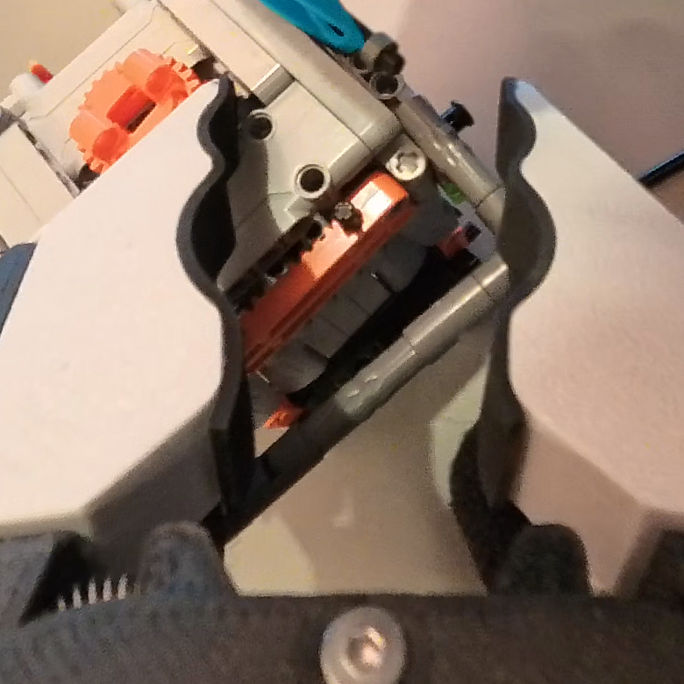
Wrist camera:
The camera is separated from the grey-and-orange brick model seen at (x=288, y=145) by 0.13m.
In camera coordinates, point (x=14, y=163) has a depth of 0.15m.
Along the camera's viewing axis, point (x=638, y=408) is 0.07m out.
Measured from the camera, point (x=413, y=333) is 0.13m away.
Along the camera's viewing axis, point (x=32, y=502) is 0.07m out.
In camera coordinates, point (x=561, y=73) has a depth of 0.22m.
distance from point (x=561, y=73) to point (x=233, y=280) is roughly 0.15m
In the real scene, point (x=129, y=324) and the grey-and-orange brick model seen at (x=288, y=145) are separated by 0.06m, point to point.
